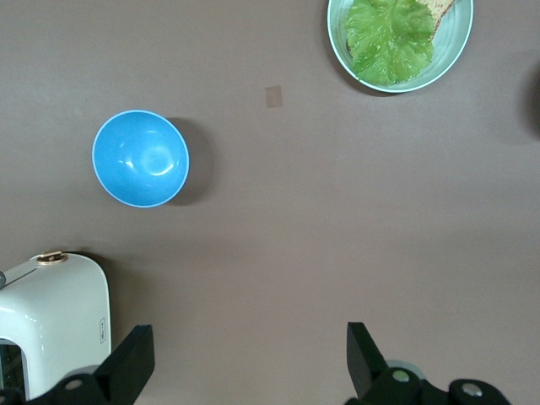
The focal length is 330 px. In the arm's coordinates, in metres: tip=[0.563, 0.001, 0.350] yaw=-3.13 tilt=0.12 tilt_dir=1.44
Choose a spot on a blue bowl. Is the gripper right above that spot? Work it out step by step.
Blue bowl: at (139, 151)
Spot straight below the gripper: (269, 198)
Gap right in the picture ≈ -0.195 m
Gap up in the picture ≈ 0.078 m
Picture right, in the arm's axes = (cos(yaw), sin(yaw)) = (cos(-3.13), sin(-3.13)) = (-1.000, -0.012)
Picture up, in the arm's axes = (-sin(yaw), cos(yaw)) = (0.012, -1.000)
Move = gap right × picture right + gap up × picture up = -0.195 × (-1.000, -0.012) + 0.078 × (0.012, -1.000) = (0.196, -0.076) m
New position = tip + move = (0.563, 0.001) + (0.196, -0.076) = (0.759, -0.075) m
Length of the move = √(0.196² + (-0.076)²) = 0.210 m
Lined up (within 0.02 m)? 0.210 ≥ 0.02, so no
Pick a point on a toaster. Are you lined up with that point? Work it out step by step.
Toaster: at (55, 318)
Spot straight below the gripper: (269, 198)
Gap right in the picture ≈ -0.273 m
Gap up in the picture ≈ -0.125 m
Picture right, in the arm's axes = (cos(yaw), sin(yaw)) = (cos(-3.13), sin(-3.13)) = (-1.000, -0.012)
Picture up, in the arm's axes = (-sin(yaw), cos(yaw)) = (0.012, -1.000)
Move = gap right × picture right + gap up × picture up = -0.273 × (-1.000, -0.012) + (-0.125) × (0.012, -1.000) = (0.272, 0.128) m
New position = tip + move = (0.563, 0.001) + (0.272, 0.128) = (0.835, 0.129) m
Length of the move = √(0.272² + 0.128²) = 0.301 m
Lined up (within 0.02 m)? 0.301 ≥ 0.02, so no
